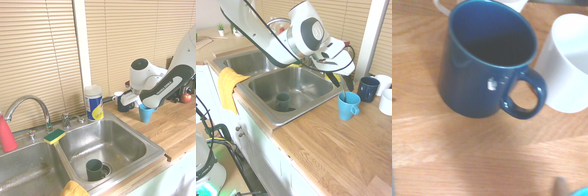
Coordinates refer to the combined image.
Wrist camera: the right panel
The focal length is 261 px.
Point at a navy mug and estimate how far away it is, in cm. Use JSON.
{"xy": [483, 65], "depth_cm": 23.2}
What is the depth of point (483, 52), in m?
0.329
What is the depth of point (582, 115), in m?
0.369
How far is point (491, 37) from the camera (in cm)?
30.8
